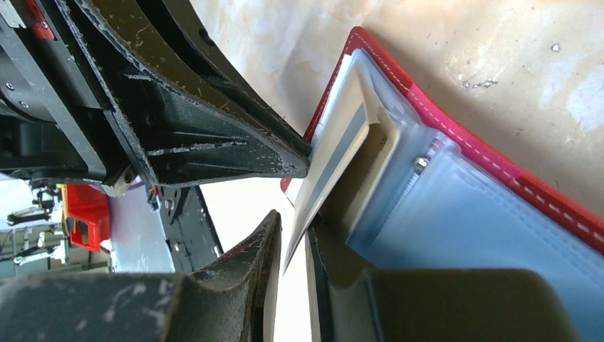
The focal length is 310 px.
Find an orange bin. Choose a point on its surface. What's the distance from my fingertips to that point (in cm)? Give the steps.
Where the fingertips would meet: at (293, 215), depth ~ 14.9 cm
Orange bin: at (87, 214), depth ~ 68.6 cm
Ahead = object depth - fingertip depth = 68.6 - 14.9 = 53.7 cm
Right of the fingertips ~ -48.0 cm
Down from the fingertips ~ 7.2 cm
Total distance = sqrt(ahead**2 + right**2 + down**2) = sqrt(53.7**2 + (-48.0)**2 + 7.2**2) = 72.4 cm
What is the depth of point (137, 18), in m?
0.115
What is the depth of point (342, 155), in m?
0.115
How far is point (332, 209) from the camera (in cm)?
13.2
